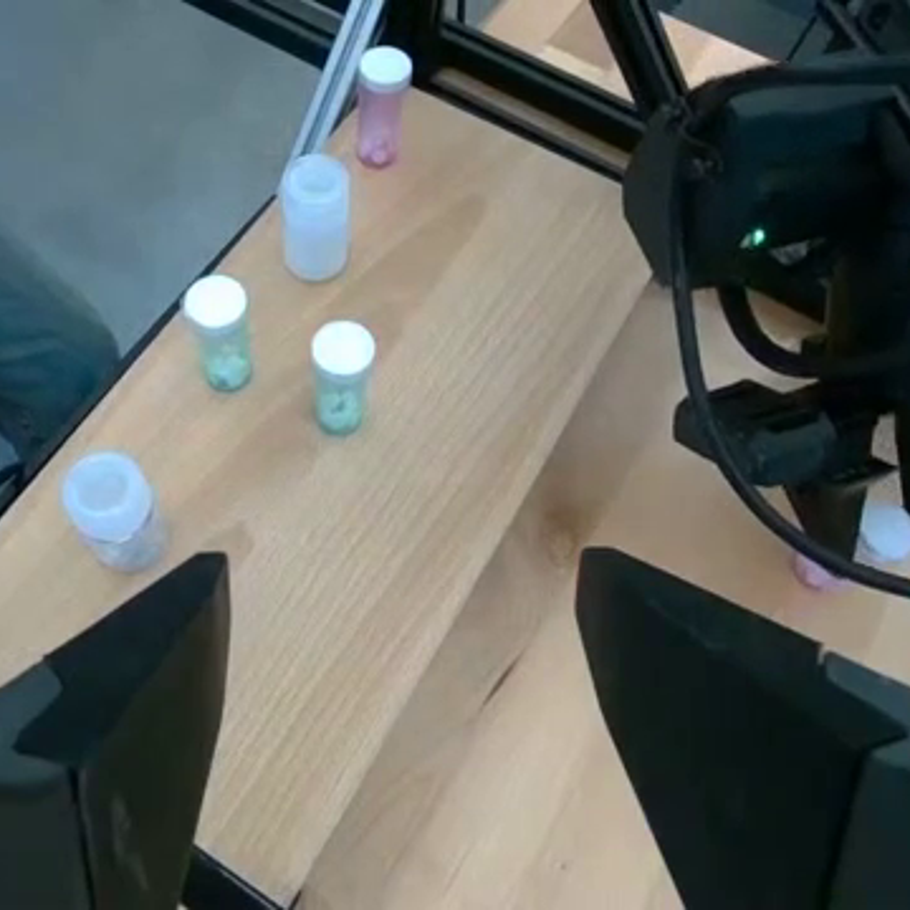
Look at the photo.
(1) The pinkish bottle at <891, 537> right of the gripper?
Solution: Yes.
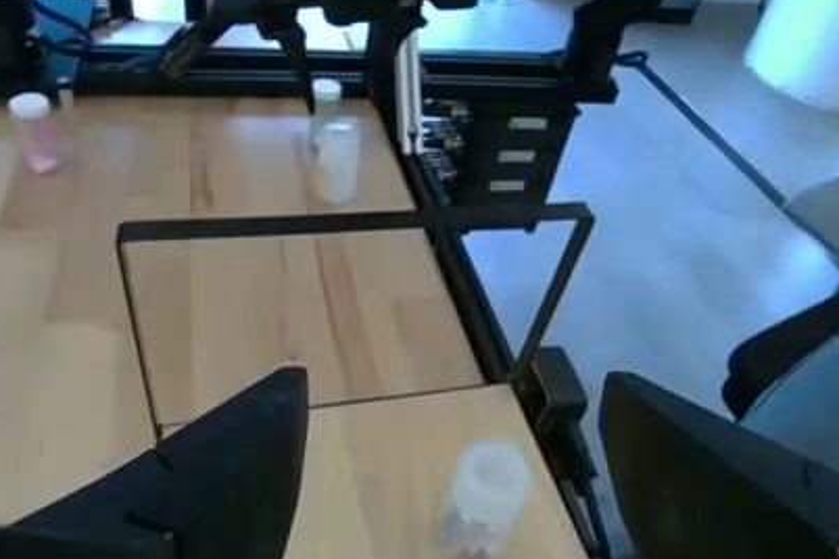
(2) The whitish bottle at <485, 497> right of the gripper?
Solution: Yes.
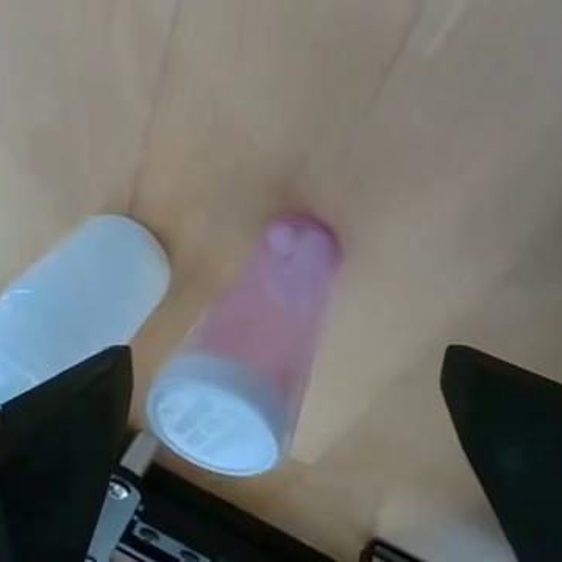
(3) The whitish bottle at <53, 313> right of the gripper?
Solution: No.
